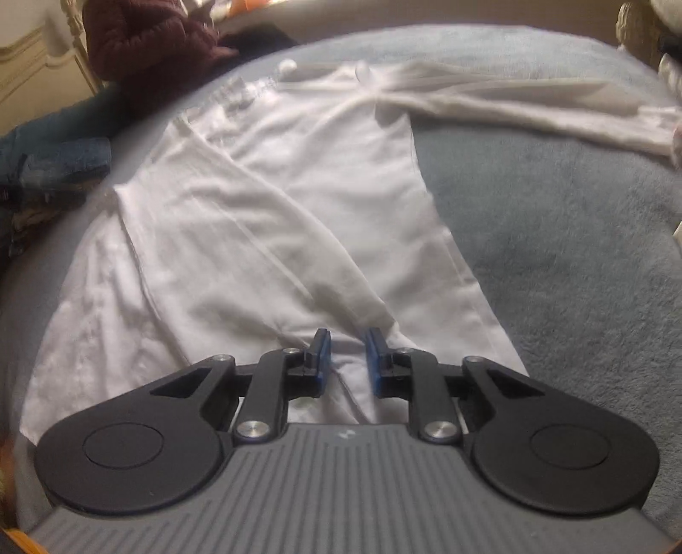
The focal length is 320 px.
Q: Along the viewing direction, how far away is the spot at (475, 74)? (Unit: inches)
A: 12.2 inches, roughly.
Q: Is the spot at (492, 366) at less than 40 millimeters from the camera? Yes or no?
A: no
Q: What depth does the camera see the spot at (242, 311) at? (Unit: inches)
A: It's 6.8 inches away.
